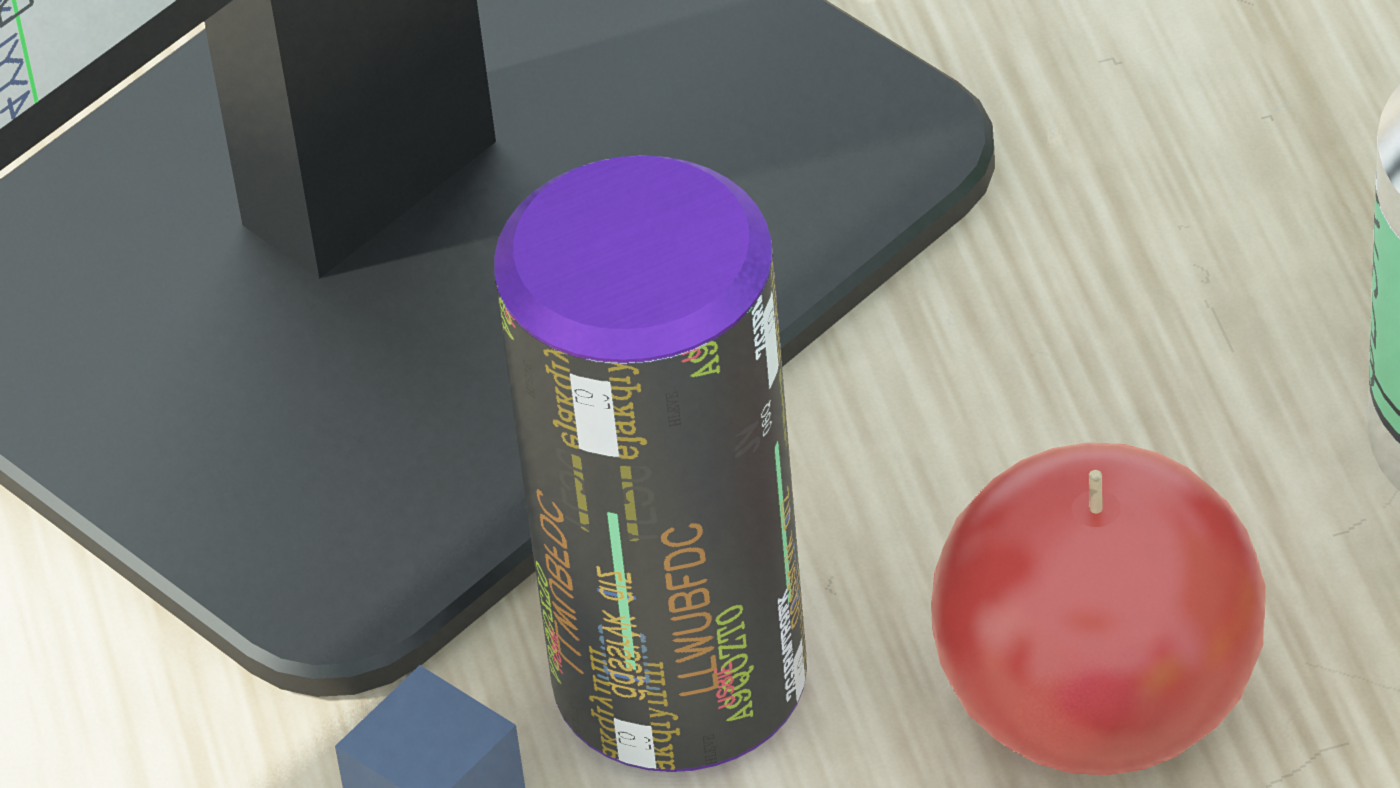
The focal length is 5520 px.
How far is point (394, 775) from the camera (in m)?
1.103
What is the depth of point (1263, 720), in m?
1.130
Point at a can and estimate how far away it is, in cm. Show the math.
Pixel: (655, 459)
Opposite edges: (522, 475), (788, 452)
Span in pixels = sqrt((788 - 522)^2 + (475 - 452)^2) = 267 px
Real span ≈ 5.2 cm
Depth = focal length * real span / span in pixels = 5520 * 5.2 / 267 = 107.5 cm
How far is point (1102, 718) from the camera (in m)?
1.086
